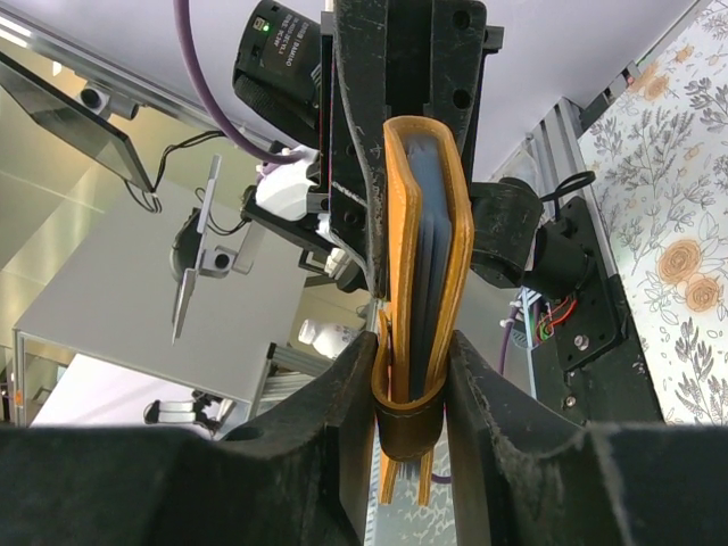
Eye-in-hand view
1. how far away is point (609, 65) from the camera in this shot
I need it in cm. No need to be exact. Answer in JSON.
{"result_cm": 62}
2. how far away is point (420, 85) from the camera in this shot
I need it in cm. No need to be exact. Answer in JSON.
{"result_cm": 21}
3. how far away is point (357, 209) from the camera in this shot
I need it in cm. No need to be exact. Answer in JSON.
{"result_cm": 22}
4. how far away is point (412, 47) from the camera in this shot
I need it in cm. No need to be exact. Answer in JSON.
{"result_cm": 20}
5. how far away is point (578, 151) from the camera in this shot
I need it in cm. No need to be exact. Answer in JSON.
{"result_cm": 58}
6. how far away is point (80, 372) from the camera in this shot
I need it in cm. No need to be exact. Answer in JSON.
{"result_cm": 273}
